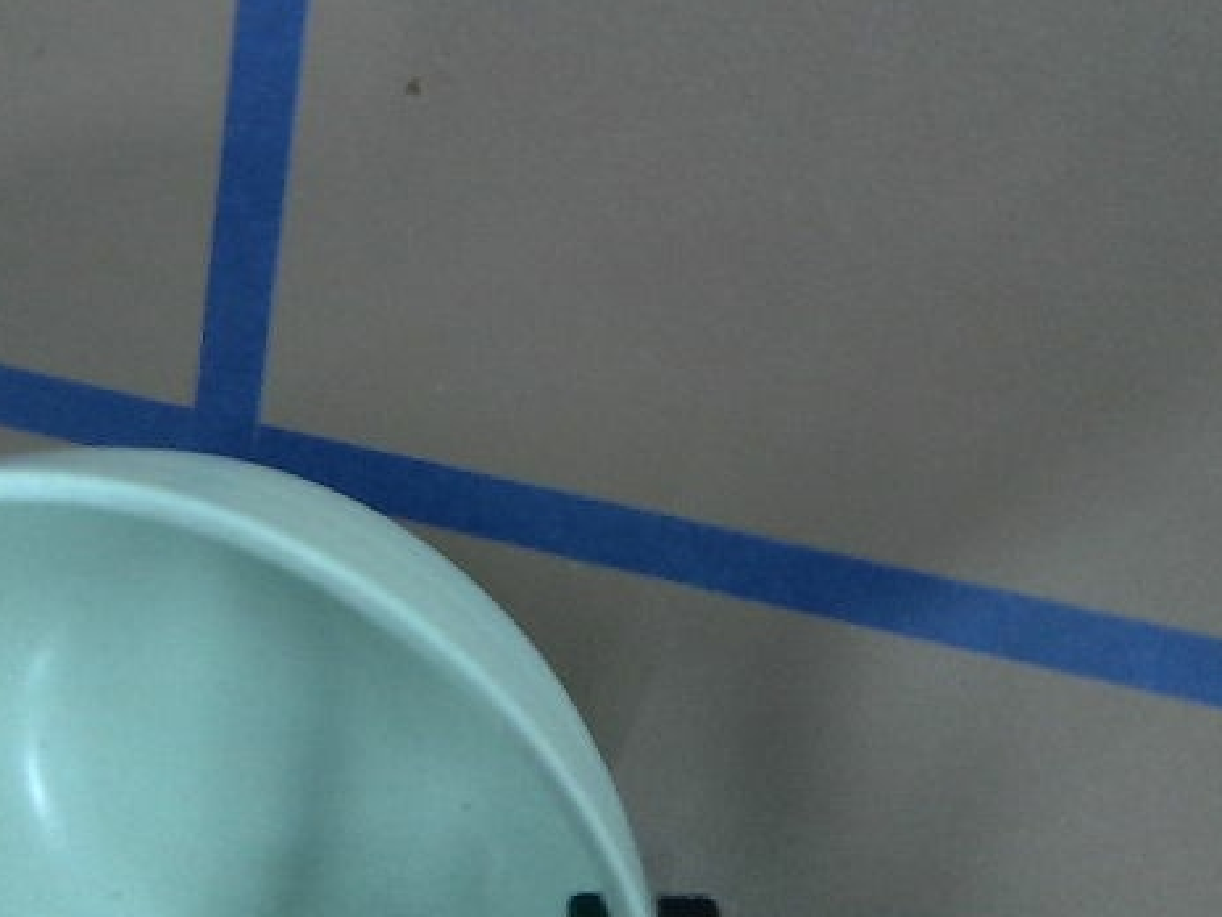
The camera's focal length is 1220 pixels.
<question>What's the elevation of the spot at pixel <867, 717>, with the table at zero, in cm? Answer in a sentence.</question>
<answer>It's 0.0 cm up.</answer>
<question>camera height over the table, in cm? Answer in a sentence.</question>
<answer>It's 16.0 cm up.</answer>
